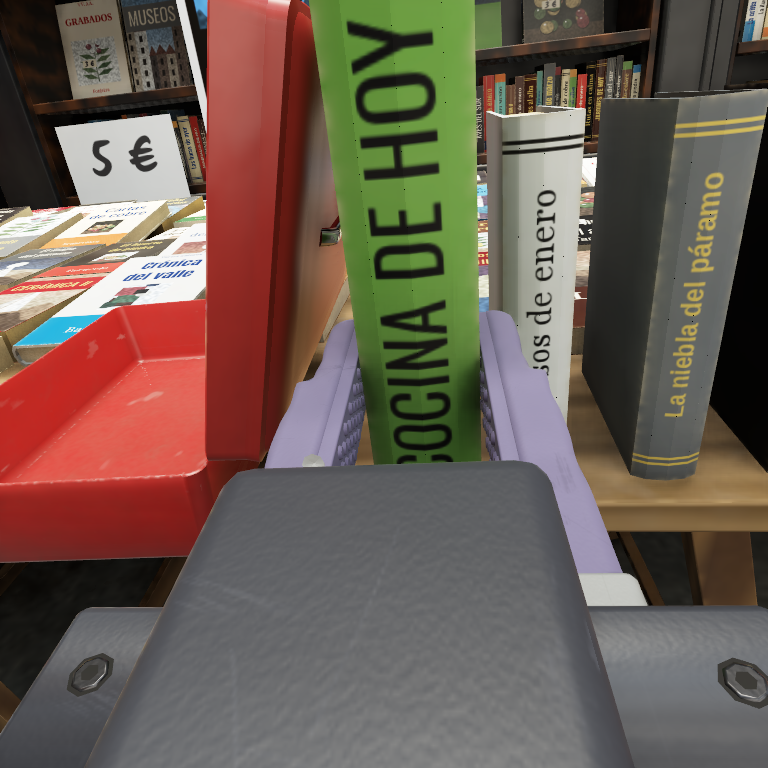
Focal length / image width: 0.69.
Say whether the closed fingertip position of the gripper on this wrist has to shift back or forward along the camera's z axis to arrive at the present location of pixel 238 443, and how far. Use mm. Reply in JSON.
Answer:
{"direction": "forward", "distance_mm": 50}

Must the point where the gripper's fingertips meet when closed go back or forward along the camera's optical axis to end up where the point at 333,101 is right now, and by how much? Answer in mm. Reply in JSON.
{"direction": "back", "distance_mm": 58}

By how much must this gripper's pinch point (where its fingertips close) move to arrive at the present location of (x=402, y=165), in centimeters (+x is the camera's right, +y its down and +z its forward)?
(-0.8, -3.1, -5.7)

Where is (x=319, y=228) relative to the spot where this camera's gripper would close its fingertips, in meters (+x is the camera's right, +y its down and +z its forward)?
(-0.041, -0.055, 0.072)

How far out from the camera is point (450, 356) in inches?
5.27

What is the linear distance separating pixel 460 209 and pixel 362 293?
3.0cm

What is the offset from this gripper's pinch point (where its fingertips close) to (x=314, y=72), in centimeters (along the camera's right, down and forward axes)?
(-3.4, -8.5, 0.3)

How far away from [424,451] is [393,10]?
10.0 centimetres

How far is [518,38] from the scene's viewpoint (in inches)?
70.59

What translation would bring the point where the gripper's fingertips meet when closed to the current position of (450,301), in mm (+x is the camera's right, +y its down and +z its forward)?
(4, -6, -41)

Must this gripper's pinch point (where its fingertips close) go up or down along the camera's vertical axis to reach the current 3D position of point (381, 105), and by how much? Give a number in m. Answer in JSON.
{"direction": "up", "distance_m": 0.041}

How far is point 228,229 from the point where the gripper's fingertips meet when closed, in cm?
7.4

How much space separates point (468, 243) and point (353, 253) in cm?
2.6

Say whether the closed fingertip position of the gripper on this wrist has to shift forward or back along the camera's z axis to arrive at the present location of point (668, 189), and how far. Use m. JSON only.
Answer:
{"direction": "forward", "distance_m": 0.046}

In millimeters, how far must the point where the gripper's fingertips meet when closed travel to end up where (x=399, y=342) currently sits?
36

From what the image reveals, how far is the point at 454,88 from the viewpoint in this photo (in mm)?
106

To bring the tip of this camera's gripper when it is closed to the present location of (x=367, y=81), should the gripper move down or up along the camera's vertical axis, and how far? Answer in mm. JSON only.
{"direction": "up", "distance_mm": 45}

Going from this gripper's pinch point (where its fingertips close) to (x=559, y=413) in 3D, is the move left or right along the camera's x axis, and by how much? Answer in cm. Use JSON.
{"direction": "right", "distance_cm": 2.4}

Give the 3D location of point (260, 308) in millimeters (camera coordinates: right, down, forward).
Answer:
(-44, -27, 190)

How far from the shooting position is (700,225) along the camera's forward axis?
0.703 ft
